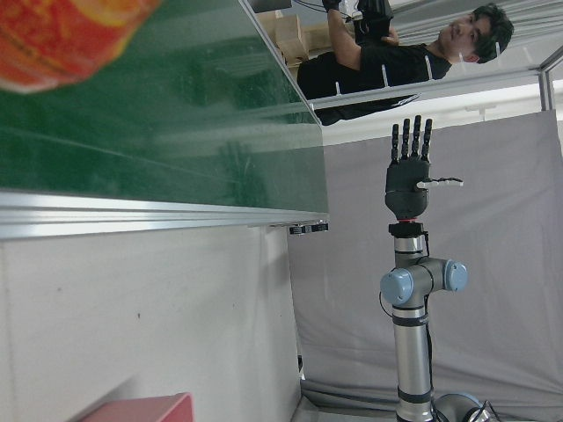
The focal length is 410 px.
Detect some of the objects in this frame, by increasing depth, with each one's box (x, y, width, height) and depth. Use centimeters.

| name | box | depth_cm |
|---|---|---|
| red orange package | [0, 0, 161, 93] | 18.1 |
| black electronic device | [289, 222, 39, 13] | 118.2 |

